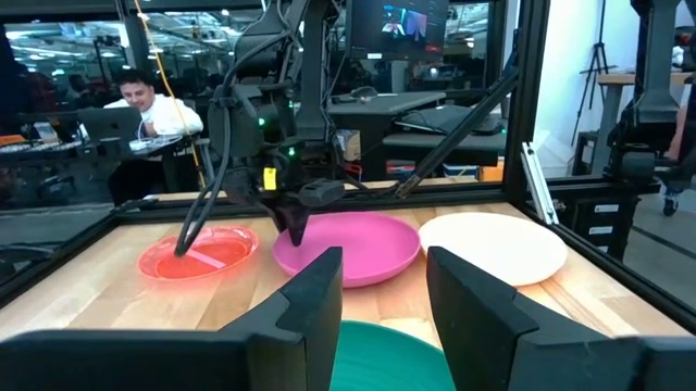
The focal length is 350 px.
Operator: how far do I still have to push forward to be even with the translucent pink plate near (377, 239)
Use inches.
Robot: 14.4
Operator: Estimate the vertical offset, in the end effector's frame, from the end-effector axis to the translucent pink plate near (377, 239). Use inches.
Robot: down by 6.9
